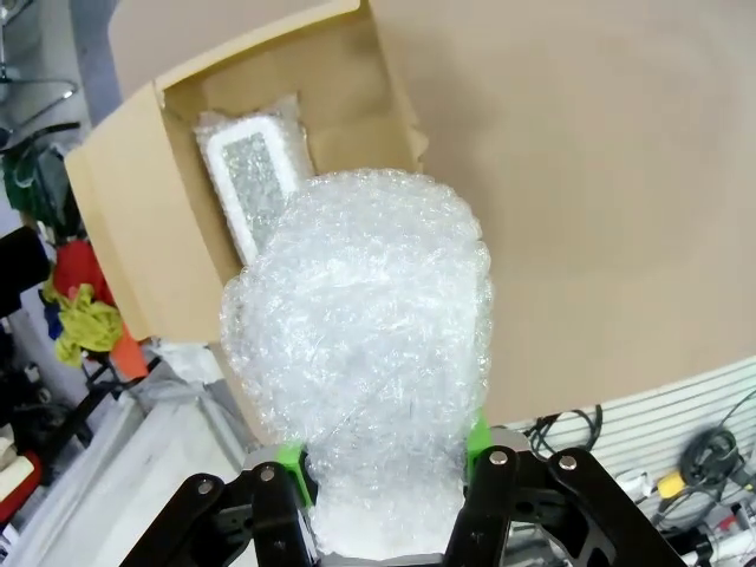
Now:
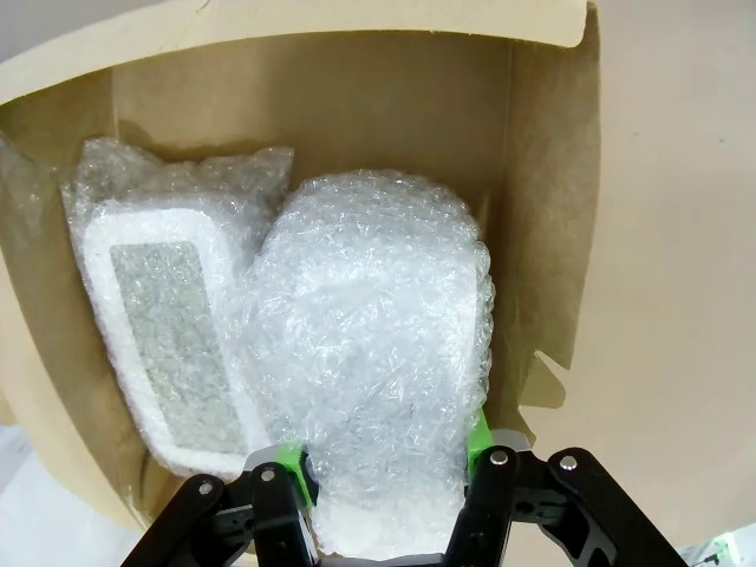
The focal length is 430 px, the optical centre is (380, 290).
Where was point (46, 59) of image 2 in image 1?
[193, 63]
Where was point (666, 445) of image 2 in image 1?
[603, 233]
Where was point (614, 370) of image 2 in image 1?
[516, 172]
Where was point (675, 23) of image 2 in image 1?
out of view
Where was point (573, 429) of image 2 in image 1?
[512, 224]
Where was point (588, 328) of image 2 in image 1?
[482, 147]
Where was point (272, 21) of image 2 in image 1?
[271, 34]
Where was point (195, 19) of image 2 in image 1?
[248, 39]
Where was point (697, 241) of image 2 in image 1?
[527, 77]
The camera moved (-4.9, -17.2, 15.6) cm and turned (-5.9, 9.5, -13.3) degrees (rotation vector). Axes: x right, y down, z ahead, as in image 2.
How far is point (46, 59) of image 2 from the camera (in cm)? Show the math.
Match in image 1: (193, 63)
Lens distortion: too large to triangulate
Estimated depth ≈ 7.8 cm
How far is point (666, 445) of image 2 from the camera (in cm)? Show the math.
Match in image 1: (603, 233)
Lens distortion: too large to triangulate
Estimated depth ≈ 26.2 cm
